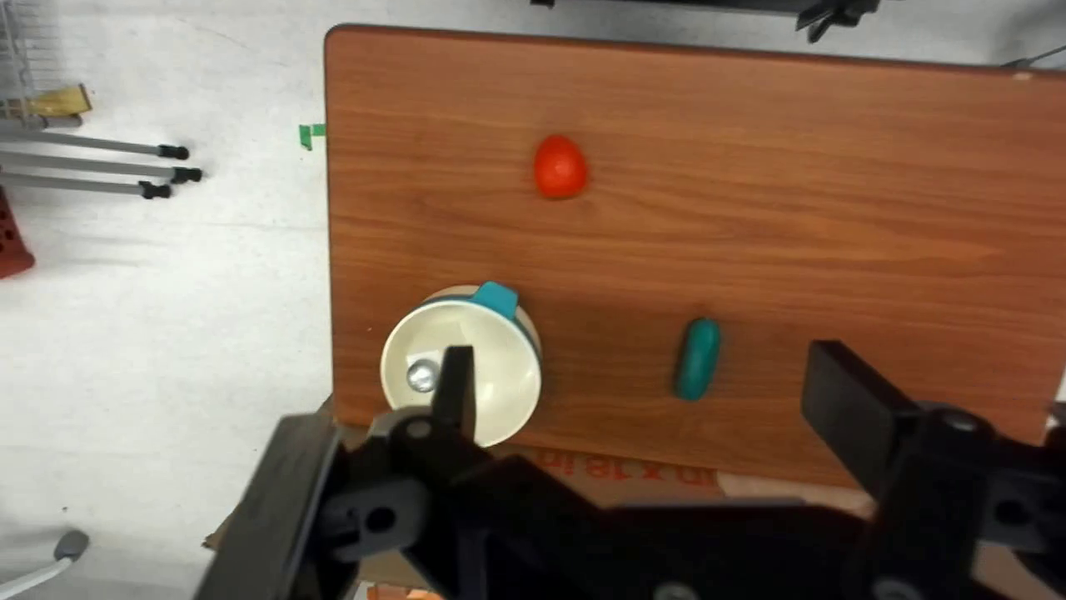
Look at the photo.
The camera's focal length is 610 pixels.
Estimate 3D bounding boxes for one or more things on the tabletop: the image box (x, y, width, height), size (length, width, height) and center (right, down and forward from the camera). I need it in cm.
- red tomato: [534, 135, 54, 63]; [4.3, 3.8, 4.0]; [2.0, -9.9, 45.6] cm

